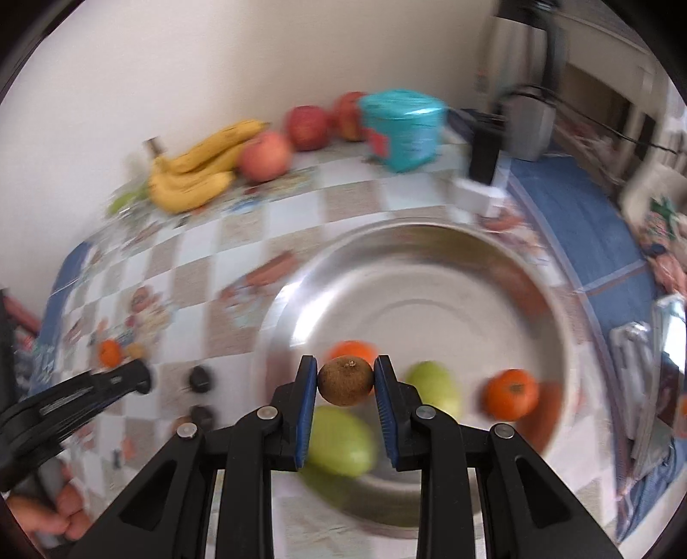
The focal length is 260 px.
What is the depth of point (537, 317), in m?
0.163
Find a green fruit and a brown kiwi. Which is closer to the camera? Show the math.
Green fruit: at (437, 391), depth ≈ 14.0 cm
Brown kiwi: at (347, 377), depth ≈ 11.1 cm
Comparison: 11.1 < 14.0
Closer: brown kiwi
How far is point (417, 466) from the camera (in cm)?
6.4
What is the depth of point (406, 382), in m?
0.155
